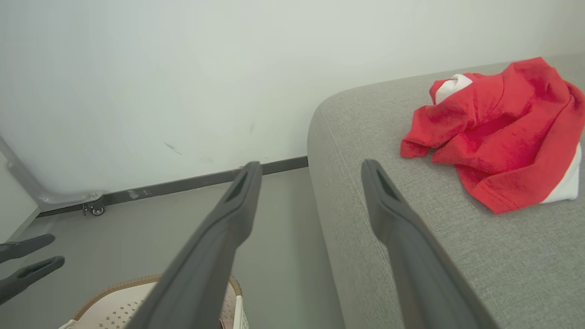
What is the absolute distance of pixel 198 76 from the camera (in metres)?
0.726

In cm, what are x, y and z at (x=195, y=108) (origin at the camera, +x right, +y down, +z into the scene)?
(-29.0, -16.6, 77.3)

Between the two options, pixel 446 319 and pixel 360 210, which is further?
pixel 360 210

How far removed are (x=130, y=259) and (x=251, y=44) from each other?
2.239 ft

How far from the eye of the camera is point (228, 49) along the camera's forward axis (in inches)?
27.32

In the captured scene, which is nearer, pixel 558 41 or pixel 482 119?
pixel 482 119

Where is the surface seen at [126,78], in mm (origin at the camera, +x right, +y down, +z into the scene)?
(-455, -236, 710)

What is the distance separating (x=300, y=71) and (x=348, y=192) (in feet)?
1.699

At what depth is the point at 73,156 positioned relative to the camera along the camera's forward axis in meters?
0.810

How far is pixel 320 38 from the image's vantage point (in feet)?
2.274

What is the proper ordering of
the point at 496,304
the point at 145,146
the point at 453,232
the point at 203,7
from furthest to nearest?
the point at 145,146, the point at 203,7, the point at 453,232, the point at 496,304

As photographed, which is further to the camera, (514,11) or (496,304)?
(514,11)

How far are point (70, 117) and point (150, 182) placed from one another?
0.298 m

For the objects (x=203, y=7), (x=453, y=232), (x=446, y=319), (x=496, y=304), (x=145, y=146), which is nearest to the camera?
(x=446, y=319)

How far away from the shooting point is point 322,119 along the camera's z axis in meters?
0.497

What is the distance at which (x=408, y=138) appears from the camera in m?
0.284

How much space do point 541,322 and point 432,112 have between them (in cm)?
20.2

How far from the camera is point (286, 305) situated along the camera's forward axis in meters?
0.535

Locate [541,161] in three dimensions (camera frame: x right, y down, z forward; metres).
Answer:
(0.208, -0.003, 0.198)

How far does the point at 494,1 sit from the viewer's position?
658 mm

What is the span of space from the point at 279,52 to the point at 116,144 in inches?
23.12

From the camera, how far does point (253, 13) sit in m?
0.652

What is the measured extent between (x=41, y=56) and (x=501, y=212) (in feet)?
3.318
